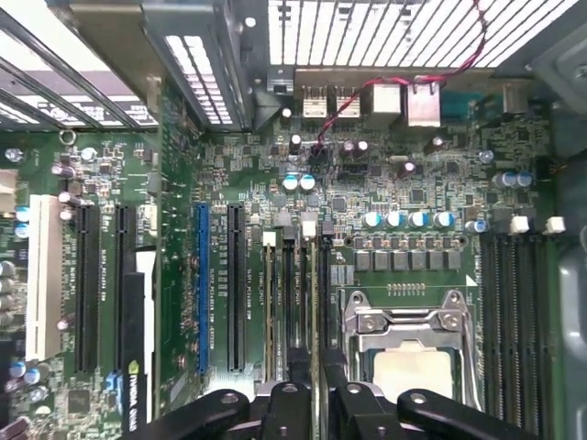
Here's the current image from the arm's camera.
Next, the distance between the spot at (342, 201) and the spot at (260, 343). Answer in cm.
Roughly 9.2 cm.

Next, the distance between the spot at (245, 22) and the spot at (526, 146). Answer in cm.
Roughly 17.8 cm.

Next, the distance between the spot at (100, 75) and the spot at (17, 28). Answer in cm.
Roughly 3.2 cm.

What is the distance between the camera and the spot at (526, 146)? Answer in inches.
Roughly 8.4 in.

